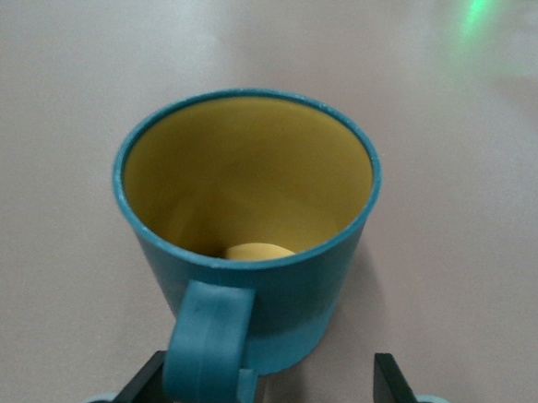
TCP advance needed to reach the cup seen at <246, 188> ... 1.3 centimetres
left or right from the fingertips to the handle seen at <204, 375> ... left
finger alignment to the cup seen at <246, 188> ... left 1.4 centimetres, up 7.9 centimetres
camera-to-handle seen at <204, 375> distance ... 8.3 centimetres
